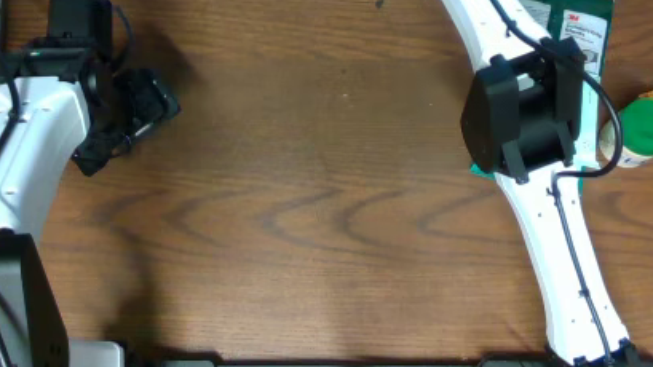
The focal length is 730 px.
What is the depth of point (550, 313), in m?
0.712
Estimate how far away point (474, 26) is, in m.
0.646
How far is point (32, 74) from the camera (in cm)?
58.9
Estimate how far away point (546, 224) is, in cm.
66.9
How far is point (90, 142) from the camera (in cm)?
77.8
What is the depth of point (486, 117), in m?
0.634
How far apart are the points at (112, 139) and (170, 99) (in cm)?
7.7
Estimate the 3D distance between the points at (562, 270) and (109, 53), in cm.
47.5
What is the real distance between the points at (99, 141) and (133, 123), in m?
0.041
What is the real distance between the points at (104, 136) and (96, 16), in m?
0.126
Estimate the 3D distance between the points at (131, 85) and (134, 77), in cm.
0.9
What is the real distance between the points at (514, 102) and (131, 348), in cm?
43.7
